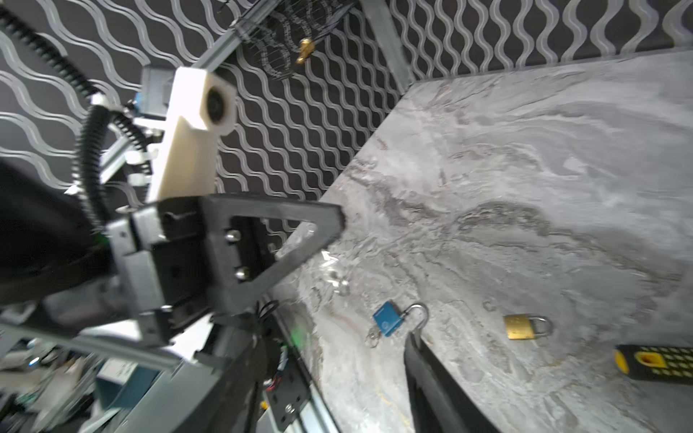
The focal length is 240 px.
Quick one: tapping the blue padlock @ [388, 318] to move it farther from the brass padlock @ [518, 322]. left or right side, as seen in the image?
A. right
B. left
A
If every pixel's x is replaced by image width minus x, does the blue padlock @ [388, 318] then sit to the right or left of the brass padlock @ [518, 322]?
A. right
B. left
A
